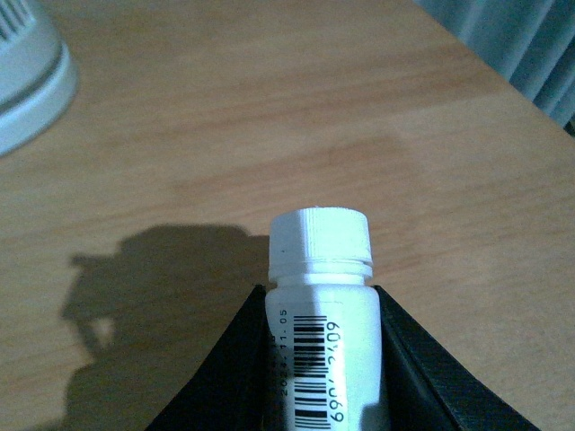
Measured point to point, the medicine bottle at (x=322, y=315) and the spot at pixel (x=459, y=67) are 8.8 inches apart.
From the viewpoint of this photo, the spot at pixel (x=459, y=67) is 9.2 inches away.
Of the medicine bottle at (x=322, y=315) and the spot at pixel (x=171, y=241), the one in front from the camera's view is the medicine bottle at (x=322, y=315).
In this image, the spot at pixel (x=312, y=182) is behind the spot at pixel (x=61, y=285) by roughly 1.2 inches.
